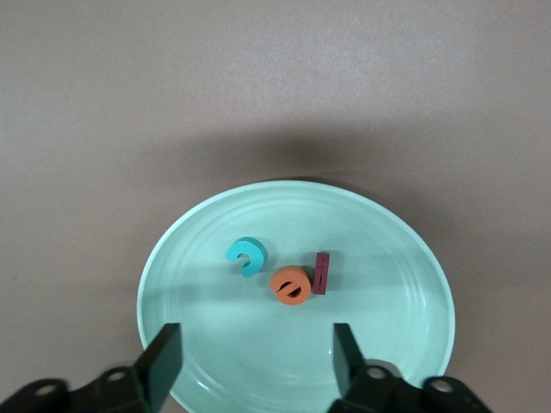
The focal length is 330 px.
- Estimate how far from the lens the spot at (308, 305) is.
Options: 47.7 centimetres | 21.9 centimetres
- 21.9 centimetres
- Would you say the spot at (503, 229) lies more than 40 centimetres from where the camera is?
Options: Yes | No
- No
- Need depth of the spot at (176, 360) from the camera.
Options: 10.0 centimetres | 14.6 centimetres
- 14.6 centimetres
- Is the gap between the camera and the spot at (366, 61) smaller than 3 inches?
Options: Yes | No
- No
